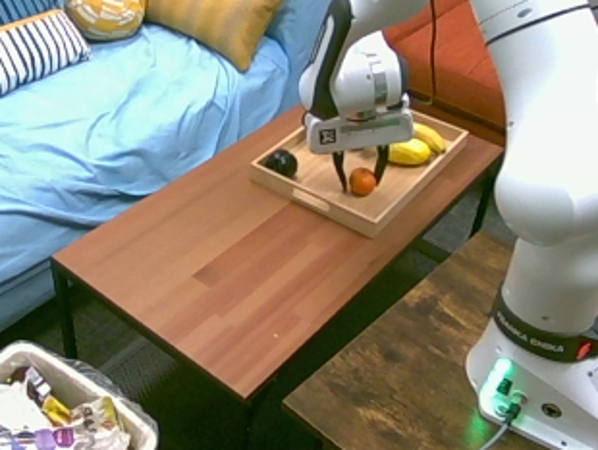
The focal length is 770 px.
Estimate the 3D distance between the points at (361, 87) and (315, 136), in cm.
20.4
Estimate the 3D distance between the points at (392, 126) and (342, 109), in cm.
21.6
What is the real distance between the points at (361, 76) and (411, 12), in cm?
17.1
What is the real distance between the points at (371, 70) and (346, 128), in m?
0.195
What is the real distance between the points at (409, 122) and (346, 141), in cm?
12.0
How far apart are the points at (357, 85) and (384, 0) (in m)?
0.189
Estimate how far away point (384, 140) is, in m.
1.427
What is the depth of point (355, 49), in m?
1.146
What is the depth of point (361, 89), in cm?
123.4
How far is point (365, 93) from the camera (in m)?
1.238
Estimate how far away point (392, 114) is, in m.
1.389
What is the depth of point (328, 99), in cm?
122.4
